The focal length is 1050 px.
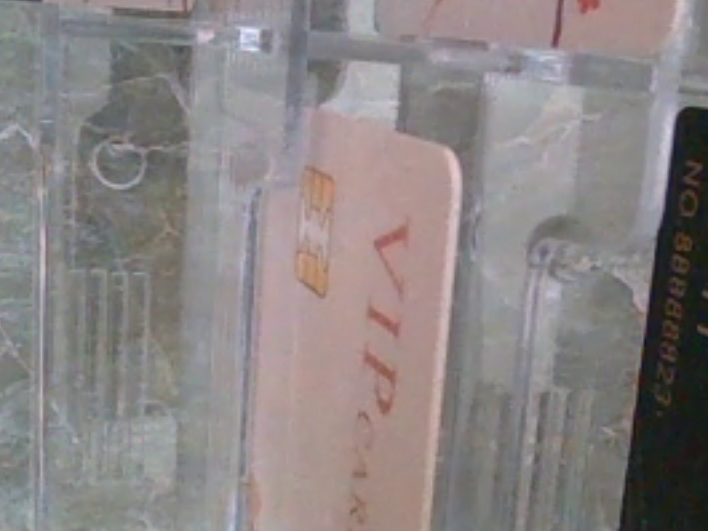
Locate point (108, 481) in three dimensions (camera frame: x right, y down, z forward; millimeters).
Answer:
(-36, 31, 153)

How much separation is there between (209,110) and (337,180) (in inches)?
2.25

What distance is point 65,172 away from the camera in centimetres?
14.2

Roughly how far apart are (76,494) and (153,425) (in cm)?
1.6

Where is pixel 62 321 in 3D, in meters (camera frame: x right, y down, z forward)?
(-0.041, 0.008, 0.147)

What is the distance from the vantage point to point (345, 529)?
8.7 centimetres

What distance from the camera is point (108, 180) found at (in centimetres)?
14.2

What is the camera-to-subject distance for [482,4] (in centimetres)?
9.4

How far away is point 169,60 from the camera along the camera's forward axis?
0.139 m

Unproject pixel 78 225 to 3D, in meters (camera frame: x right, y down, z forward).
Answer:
(-0.038, -0.006, 0.144)

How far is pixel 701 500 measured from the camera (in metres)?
0.099

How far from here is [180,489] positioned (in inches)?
6.07

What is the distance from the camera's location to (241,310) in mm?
149

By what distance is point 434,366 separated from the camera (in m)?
0.071
